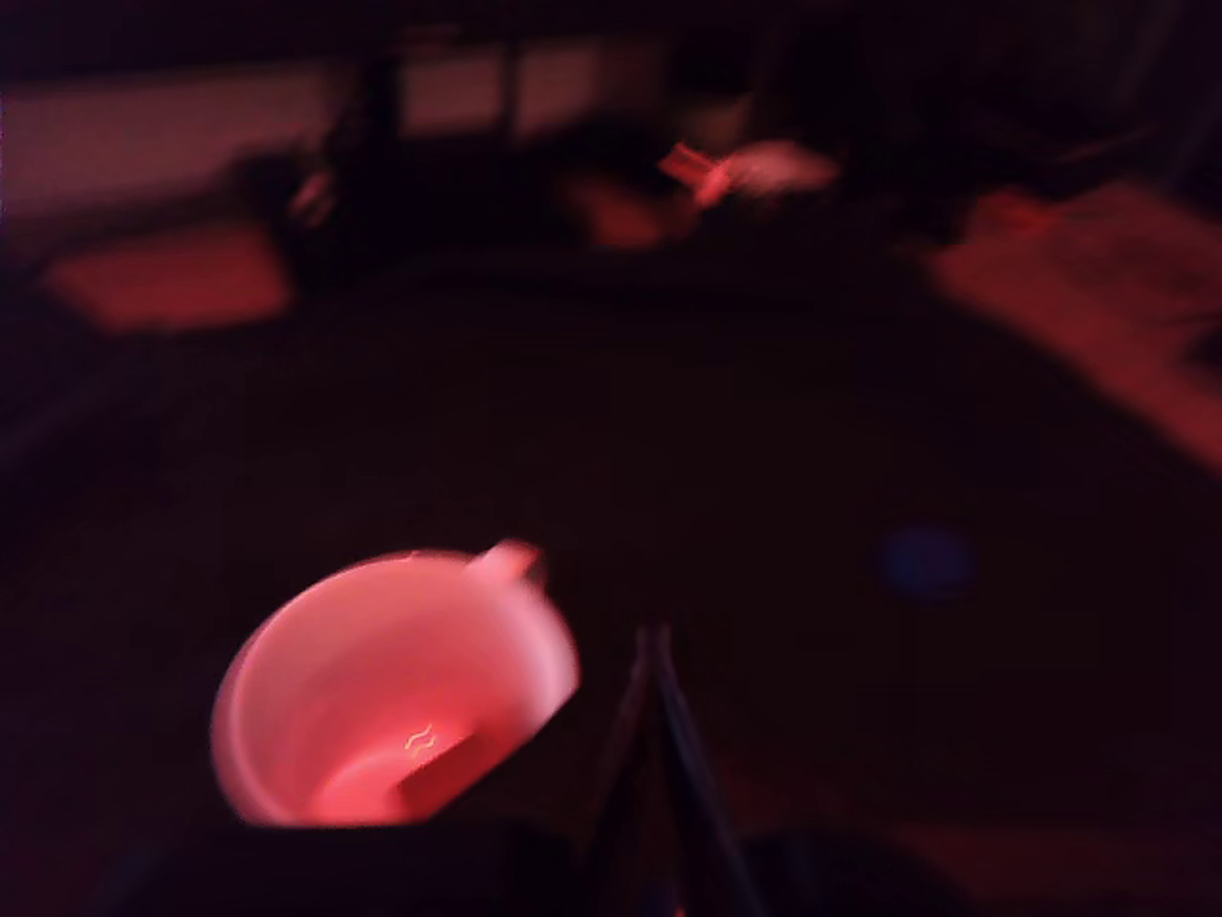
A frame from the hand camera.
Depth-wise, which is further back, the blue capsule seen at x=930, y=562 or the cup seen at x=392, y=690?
the blue capsule
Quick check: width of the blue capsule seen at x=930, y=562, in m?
0.040 m
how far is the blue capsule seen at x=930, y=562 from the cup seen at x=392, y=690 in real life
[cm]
22.0 cm
